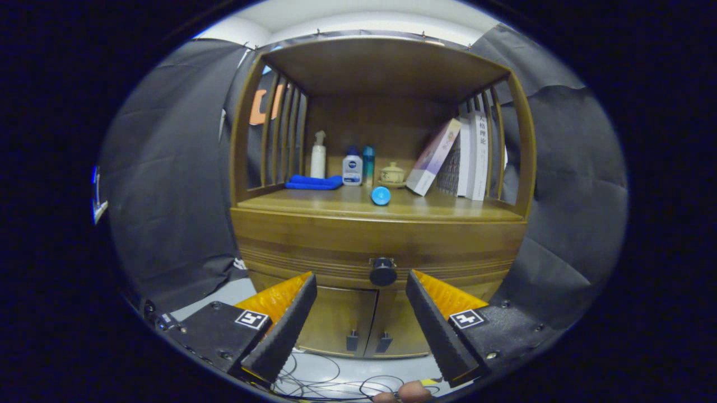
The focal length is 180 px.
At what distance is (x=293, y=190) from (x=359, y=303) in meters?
0.33

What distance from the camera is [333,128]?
54.7cm

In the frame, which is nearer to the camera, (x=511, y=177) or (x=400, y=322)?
(x=400, y=322)

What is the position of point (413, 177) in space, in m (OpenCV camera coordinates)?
(0.140, -0.086, 0.487)

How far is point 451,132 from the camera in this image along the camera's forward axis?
37.0 cm

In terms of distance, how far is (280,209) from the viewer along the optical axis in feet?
0.87

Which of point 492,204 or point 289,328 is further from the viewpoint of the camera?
point 492,204

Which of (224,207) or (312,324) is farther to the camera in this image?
(224,207)

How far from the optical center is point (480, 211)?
0.28 meters

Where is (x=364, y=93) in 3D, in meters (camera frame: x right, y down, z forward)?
(0.003, -0.424, 0.495)

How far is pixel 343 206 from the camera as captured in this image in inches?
11.39

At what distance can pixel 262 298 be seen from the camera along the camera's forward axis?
8.7 cm

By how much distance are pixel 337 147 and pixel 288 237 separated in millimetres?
410

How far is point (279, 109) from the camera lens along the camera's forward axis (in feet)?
1.20

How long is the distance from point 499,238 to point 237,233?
1.534 ft

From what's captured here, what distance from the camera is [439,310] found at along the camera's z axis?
7.9cm

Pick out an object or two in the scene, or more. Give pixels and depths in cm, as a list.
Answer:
- lidded ceramic pot (391, 173): 49.9 cm
- dark round knob (382, 272): 21.8 cm
- white pump bottle (318, 155): 52.6 cm
- folded blue cloth (314, 182): 45.4 cm
- countertop (447, 209): 29.4 cm

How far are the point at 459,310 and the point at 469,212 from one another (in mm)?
243
